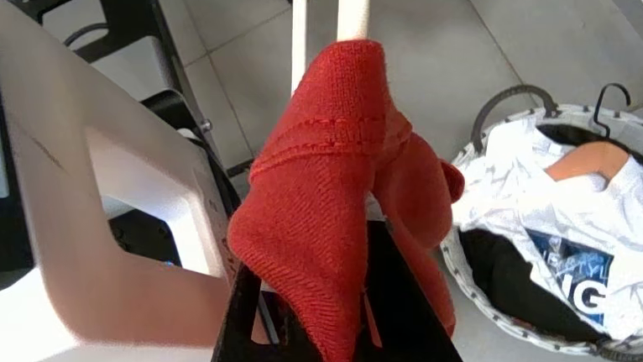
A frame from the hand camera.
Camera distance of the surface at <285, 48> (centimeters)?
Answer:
Maybe 135.3 centimeters.
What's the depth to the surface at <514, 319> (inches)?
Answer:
That's 32.4 inches.
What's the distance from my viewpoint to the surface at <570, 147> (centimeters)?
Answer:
85.6 centimeters.
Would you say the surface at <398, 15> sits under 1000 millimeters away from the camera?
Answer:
no
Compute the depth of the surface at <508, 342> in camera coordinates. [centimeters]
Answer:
The depth is 109.5 centimeters.
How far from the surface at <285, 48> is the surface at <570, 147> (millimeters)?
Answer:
Looks like 733 millimeters.
